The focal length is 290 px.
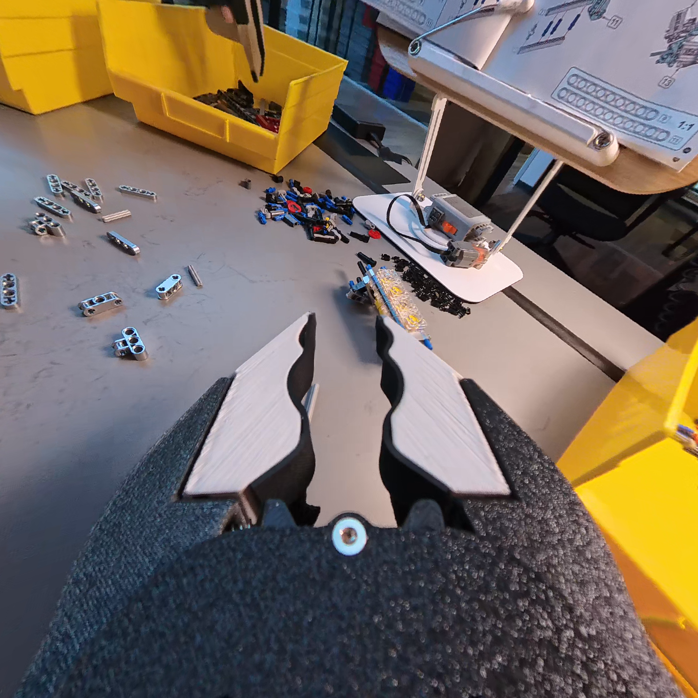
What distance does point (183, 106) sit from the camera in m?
0.347

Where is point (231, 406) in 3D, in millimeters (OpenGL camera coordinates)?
(-34, -16, -84)

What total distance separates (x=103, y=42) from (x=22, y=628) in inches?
19.70

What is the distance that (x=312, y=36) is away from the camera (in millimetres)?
4295

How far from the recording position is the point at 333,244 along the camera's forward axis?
0.332m

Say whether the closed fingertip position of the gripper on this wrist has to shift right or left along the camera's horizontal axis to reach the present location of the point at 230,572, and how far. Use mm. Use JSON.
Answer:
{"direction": "left", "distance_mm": 19}

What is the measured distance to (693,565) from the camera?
0.658 feet

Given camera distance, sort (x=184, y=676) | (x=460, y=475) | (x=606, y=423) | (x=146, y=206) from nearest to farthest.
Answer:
(x=184, y=676) < (x=460, y=475) < (x=606, y=423) < (x=146, y=206)

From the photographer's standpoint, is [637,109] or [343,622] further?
[637,109]

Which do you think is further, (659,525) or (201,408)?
(659,525)

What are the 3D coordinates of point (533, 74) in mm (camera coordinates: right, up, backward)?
(155, 229, -245)

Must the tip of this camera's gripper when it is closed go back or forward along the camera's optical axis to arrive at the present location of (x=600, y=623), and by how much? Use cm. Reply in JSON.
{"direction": "back", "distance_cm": 10.7}

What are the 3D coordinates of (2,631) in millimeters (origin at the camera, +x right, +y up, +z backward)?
(-130, -106, -110)

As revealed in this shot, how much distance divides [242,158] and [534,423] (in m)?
0.454

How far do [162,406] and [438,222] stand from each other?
1.245ft

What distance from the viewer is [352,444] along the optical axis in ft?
0.635

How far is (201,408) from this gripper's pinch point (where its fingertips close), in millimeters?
87

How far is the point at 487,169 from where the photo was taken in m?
2.166

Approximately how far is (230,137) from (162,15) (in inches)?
6.62

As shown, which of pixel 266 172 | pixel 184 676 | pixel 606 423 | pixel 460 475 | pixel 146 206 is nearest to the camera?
pixel 184 676

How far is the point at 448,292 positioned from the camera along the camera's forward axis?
33.5 cm

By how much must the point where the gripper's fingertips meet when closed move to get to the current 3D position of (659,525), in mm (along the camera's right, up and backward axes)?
(227, -143, -61)

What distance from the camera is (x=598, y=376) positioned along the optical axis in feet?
1.037

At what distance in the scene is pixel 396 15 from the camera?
0.275m

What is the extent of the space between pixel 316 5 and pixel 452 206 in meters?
5.930

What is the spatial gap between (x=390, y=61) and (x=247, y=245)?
0.249 metres
